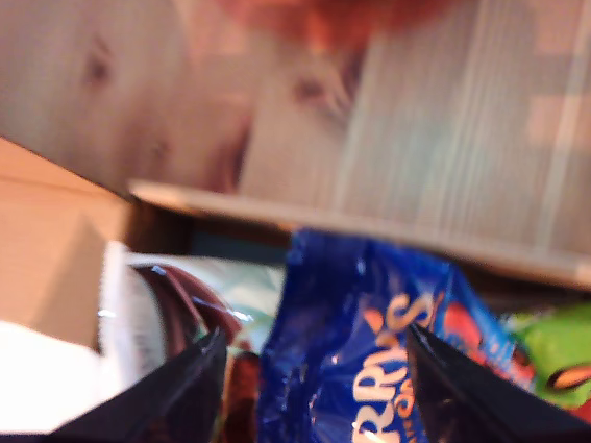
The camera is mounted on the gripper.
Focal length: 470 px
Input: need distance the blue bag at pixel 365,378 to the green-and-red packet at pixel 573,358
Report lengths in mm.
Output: 71 mm
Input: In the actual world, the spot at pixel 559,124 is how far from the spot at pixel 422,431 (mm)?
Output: 154 mm
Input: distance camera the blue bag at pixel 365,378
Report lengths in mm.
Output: 146 mm
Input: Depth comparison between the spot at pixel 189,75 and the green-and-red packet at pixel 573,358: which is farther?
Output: the spot at pixel 189,75
